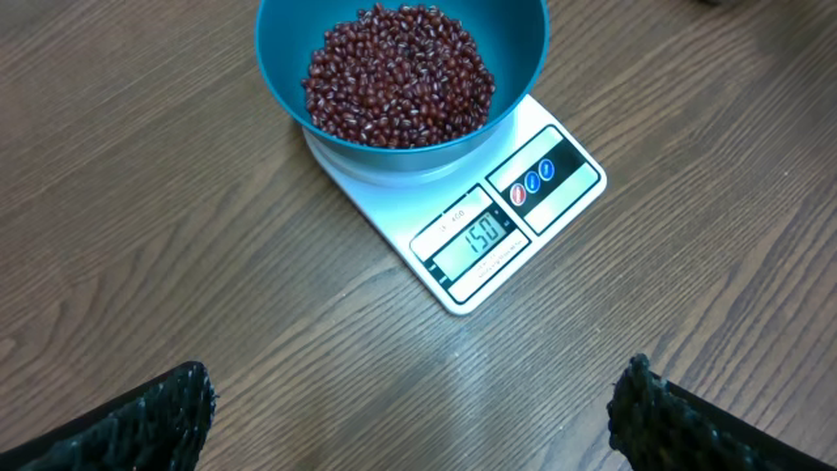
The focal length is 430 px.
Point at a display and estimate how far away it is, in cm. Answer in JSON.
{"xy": [475, 241], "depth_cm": 29.0}
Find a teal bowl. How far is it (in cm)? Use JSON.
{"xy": [506, 24], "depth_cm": 28.0}
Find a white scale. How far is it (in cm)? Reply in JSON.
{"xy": [468, 215], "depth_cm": 29.4}
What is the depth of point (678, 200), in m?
0.32
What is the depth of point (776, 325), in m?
0.29
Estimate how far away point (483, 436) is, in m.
0.27
